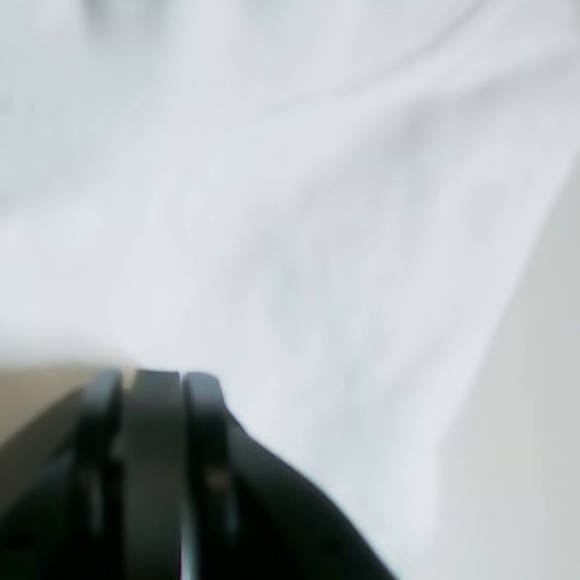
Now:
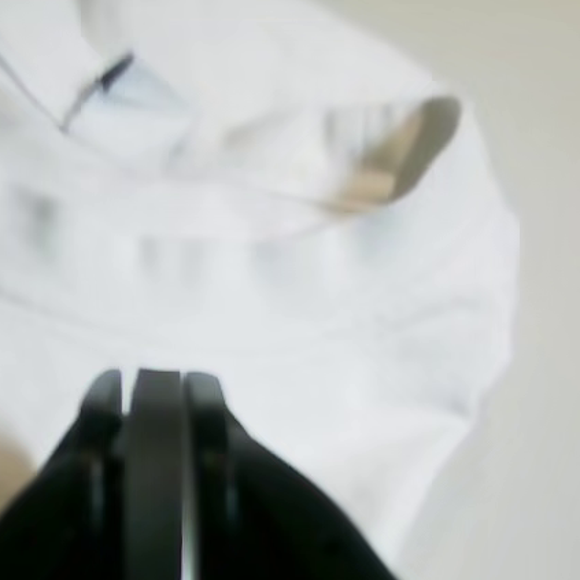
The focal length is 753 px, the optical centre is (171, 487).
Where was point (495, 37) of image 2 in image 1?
out of view
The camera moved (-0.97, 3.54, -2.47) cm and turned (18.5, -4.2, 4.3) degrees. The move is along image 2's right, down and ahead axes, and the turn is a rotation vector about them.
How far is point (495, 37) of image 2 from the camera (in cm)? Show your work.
Match in image 1: out of view, so can't triangulate
Estimated depth: about 29.8 cm
